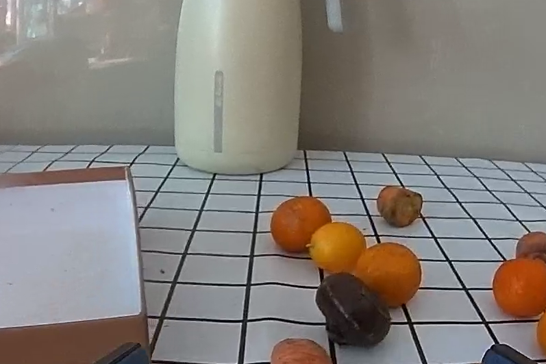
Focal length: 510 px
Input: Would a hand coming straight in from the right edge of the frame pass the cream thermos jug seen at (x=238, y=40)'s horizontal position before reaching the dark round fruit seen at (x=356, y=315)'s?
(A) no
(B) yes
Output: A
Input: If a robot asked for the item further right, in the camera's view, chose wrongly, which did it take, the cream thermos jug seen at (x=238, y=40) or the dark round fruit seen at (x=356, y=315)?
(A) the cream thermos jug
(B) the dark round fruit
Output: A
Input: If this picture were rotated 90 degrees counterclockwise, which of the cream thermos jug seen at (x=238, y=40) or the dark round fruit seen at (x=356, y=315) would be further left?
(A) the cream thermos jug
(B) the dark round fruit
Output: A
